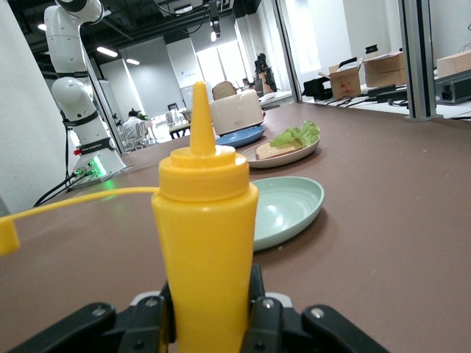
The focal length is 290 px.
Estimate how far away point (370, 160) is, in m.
0.51
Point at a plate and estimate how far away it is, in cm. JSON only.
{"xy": [290, 200], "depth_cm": 42.6}
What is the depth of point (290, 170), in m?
0.59
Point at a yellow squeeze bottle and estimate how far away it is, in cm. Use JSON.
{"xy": [204, 204], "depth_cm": 10.2}
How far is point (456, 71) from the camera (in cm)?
94.5
